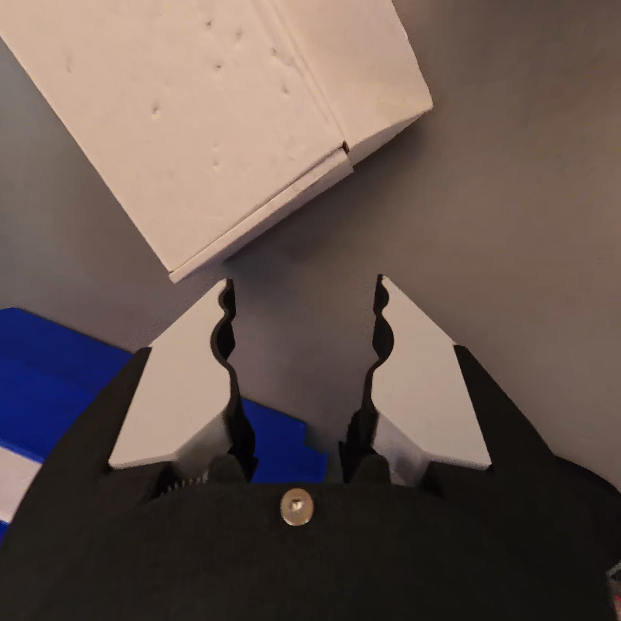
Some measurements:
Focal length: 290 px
Input: Judging from the image, how far is the white mailer box at pixel (200, 108) from the surface at (374, 608) (mm)? A rough figure will do. Digits only.
Output: 154
Input: I want to know how far the white mailer box at pixel (200, 108) is from the camera. Use mm. A rough figure will do. Digits only.
Output: 116
Input: Give the depth of the surface at (588, 323) relative to the camera. Use mm. A rough figure will do. Digits only.
Output: 169
Input: The surface at (556, 408) vs the surface at (229, 48): is the first one nearer the camera? Write 1 for yes and 0 for no.
Output: 0
Input: What depth would a depth sensor at the camera report for the surface at (99, 252) (mm)? A rough figure will do. Digits only.
Output: 211
